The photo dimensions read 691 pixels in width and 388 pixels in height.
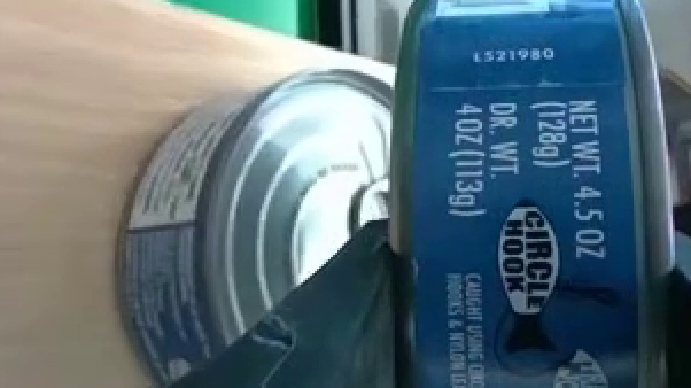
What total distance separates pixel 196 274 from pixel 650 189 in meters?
0.093

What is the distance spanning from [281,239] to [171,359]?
32 millimetres

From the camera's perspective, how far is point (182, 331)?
0.509ft

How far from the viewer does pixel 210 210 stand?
15.0 cm

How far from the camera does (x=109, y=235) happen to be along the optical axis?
16.9cm

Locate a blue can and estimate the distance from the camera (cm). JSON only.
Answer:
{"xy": [531, 253], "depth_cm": 8.5}

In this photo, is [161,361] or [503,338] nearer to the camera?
[503,338]

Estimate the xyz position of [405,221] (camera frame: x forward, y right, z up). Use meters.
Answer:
(0.090, 0.007, -0.003)

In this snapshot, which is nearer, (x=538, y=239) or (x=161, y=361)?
(x=538, y=239)

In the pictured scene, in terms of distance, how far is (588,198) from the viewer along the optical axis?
8.5 cm

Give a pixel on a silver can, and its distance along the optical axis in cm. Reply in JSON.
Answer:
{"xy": [246, 242], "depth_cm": 15.4}

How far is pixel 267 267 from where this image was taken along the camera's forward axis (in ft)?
0.517

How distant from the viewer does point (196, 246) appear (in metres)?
0.150

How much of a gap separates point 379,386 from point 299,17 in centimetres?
36.7

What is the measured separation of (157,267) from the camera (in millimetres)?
158

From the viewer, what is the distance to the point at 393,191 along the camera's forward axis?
92mm

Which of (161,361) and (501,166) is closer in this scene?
(501,166)

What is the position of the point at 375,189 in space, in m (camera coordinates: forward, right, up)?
(0.186, 0.008, 0.001)

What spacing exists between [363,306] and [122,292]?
0.100 meters
